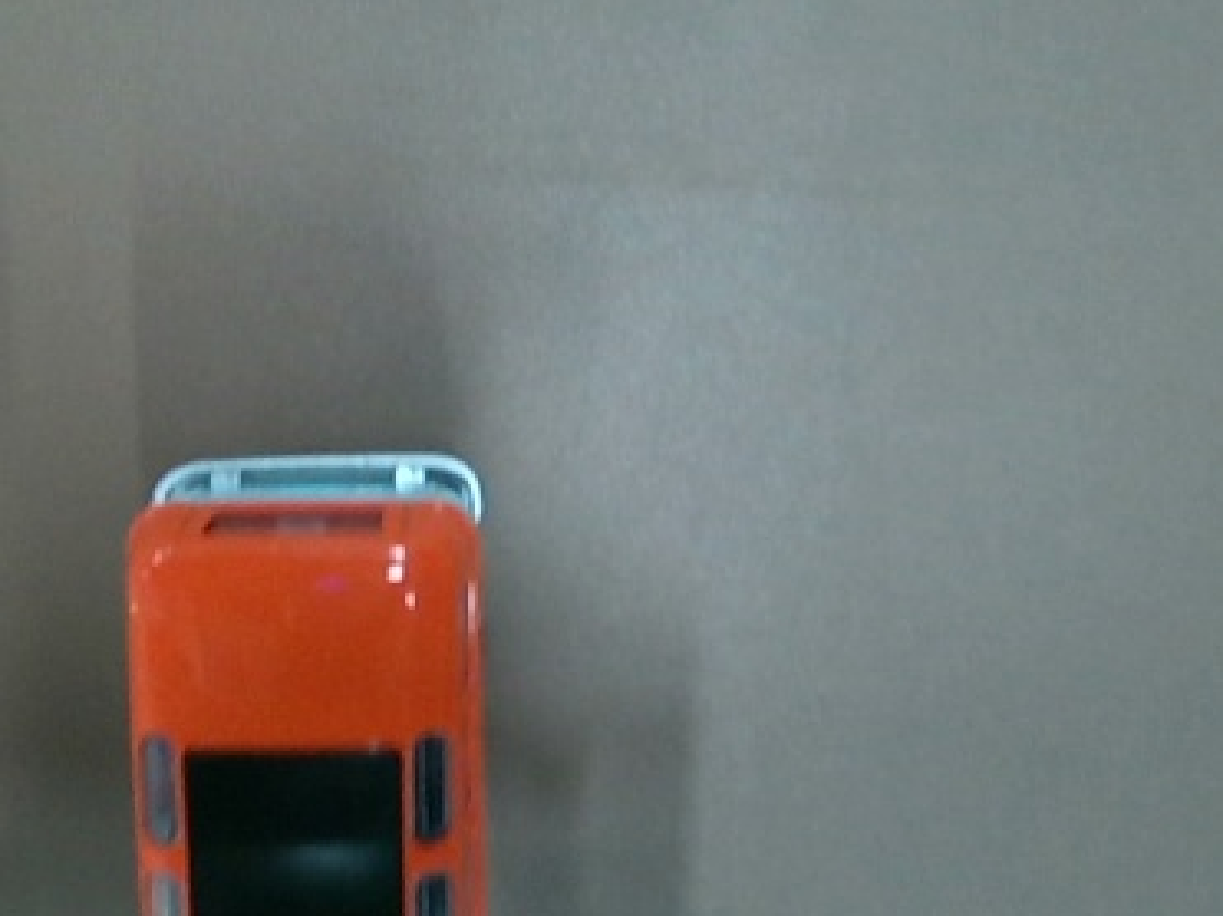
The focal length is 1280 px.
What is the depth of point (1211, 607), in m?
0.21
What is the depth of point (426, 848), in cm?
15.0
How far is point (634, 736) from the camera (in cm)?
21.3
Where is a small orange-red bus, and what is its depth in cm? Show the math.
Pixel: (308, 581)
Edge pixels: (141, 884), (487, 876)
Span in pixels = sqrt((487 - 141)^2 + (884 - 876)^2) = 346 px
Physical span ≈ 4.2 cm
Distance = focal length * physical span / span in pixels = 1280 * 4.2 / 346 = 15.5 cm
